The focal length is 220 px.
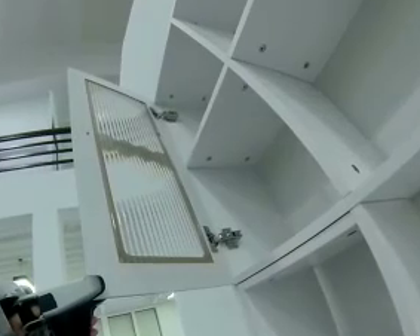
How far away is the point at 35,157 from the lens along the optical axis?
2117mm

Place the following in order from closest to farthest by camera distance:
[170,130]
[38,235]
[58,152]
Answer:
[170,130]
[38,235]
[58,152]

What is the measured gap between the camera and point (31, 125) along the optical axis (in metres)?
2.810

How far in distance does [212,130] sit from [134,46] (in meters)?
1.783

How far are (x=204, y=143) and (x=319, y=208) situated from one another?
1.047 ft

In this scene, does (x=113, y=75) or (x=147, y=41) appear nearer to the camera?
(x=147, y=41)

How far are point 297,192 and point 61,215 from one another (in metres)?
1.817

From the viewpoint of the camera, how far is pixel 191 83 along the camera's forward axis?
82.3 cm

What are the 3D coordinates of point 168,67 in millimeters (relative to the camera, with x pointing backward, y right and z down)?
(-740, -119, -330)

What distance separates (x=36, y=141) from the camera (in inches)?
89.60

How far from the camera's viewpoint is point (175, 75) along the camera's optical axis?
2.531 feet

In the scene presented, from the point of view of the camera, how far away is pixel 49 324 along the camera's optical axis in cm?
17.0

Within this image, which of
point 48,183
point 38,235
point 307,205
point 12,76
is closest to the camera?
point 307,205

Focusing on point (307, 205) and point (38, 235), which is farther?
point (38, 235)

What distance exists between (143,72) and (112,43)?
105.92 inches

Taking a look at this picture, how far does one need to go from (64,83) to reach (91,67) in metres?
0.548

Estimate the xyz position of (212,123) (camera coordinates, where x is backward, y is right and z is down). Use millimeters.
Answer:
(-548, 8, -104)

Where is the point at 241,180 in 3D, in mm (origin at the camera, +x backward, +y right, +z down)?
(-673, 89, 34)

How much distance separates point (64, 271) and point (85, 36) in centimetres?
378.5

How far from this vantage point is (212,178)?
0.631m

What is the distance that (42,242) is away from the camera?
1321mm

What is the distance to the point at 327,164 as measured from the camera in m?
0.290
